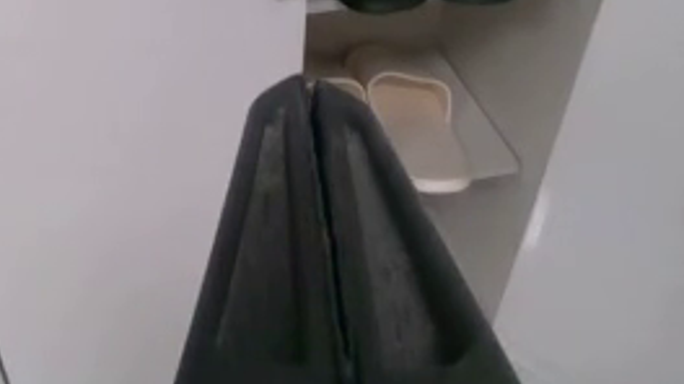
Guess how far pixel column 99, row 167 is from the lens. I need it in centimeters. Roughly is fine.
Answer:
approximately 55 centimeters
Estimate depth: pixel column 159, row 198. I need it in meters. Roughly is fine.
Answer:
approximately 0.59 meters
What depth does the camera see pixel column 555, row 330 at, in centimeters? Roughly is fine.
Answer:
approximately 83 centimeters
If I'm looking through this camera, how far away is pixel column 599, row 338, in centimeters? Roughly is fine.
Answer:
approximately 81 centimeters
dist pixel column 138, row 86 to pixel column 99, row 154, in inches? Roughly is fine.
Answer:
approximately 2 inches
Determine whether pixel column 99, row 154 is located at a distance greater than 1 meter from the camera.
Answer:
no
